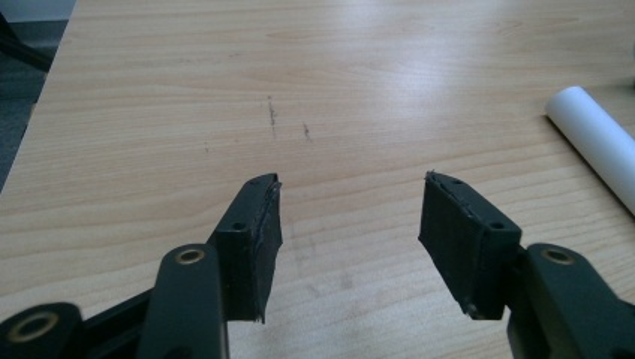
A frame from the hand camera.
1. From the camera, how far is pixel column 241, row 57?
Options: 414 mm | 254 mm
254 mm
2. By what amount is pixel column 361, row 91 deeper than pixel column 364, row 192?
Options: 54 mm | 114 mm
54 mm
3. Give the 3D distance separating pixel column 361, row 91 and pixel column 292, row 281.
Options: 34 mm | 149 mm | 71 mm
149 mm
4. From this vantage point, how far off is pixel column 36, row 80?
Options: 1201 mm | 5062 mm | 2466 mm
1201 mm
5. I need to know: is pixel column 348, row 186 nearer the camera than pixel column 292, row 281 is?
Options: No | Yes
No
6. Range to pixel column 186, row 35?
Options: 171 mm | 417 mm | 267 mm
267 mm
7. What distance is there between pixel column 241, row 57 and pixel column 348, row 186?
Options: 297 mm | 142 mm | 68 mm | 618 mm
142 mm
